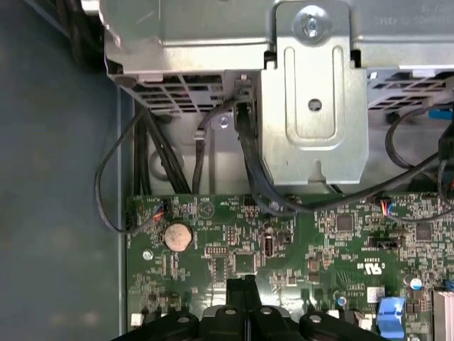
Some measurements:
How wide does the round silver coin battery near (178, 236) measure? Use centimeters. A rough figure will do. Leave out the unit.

2

